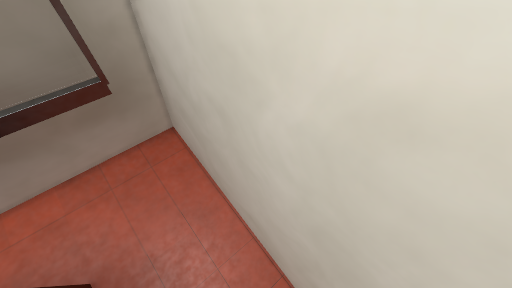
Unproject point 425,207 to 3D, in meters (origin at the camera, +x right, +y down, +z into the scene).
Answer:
(0.293, 0.110, 0.378)

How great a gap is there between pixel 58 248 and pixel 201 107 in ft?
4.630

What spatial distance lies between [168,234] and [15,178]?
1.019 metres

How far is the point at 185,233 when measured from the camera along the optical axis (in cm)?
159.2

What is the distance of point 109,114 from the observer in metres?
1.507

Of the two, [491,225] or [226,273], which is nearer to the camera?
[491,225]

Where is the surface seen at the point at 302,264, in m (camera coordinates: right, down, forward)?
(0.233, 0.604, 1.096)

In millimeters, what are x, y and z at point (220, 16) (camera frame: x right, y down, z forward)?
(-92, -329, 564)

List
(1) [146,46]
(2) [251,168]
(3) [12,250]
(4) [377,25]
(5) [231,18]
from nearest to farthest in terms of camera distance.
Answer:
(4) [377,25] → (5) [231,18] → (2) [251,168] → (1) [146,46] → (3) [12,250]

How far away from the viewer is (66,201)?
5.264ft

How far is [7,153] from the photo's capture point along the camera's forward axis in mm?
1255

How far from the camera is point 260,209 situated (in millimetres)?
1182

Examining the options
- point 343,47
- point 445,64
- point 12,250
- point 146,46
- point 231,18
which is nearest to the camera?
point 445,64

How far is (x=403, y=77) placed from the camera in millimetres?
301

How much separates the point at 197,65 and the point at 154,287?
1.417 meters

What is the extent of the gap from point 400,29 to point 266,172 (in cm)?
64.7

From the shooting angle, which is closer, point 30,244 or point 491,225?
point 491,225

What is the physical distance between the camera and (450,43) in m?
0.246

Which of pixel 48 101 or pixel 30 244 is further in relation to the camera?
pixel 30 244

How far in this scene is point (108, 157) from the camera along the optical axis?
179.3 cm

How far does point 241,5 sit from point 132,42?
1.074 meters

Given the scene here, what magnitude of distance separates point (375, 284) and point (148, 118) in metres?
1.773

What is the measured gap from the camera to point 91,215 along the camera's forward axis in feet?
5.175
